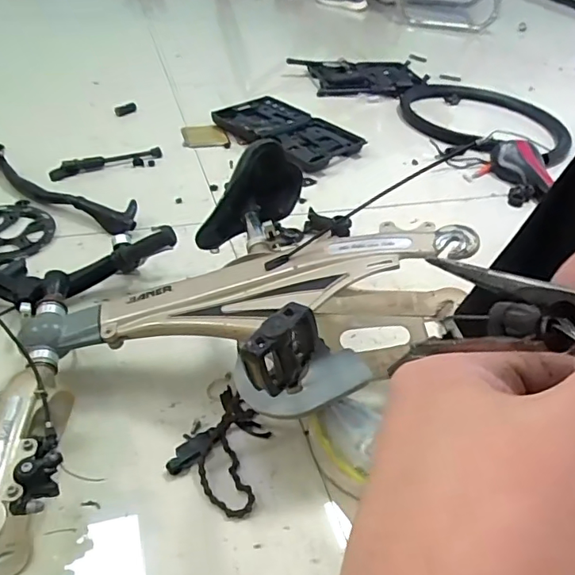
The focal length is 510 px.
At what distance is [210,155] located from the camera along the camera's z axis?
1.31 meters

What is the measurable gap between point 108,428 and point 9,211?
0.58 metres

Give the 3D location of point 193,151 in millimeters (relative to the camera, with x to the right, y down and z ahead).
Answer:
(-242, -352, 1319)

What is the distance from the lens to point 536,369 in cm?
13.7

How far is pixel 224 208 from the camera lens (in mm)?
830

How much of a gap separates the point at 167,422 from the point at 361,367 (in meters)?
0.29

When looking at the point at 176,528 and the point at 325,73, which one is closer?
the point at 176,528

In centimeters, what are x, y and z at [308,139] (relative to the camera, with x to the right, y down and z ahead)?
(5.6, -41.1, 142.9)

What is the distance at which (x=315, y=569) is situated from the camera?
22.85 inches

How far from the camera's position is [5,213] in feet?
3.34

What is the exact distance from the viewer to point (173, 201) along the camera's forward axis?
44.87 inches

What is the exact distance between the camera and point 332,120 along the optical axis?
1.84 m

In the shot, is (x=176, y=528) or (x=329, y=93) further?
(x=329, y=93)

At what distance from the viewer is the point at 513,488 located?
0.261 feet

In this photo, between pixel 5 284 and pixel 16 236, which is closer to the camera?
pixel 5 284

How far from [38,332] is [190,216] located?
1.601ft

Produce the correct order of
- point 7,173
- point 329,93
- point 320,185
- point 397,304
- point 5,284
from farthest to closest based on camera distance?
1. point 329,93
2. point 320,185
3. point 7,173
4. point 5,284
5. point 397,304

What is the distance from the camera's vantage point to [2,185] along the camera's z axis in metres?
1.12

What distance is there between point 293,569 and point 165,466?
0.20 meters

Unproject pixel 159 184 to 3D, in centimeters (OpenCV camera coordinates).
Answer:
(-29.4, -23.7, 117.3)

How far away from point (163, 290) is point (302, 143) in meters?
0.83

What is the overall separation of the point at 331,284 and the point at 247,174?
0.28 metres

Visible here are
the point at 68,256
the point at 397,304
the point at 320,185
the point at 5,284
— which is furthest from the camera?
the point at 320,185
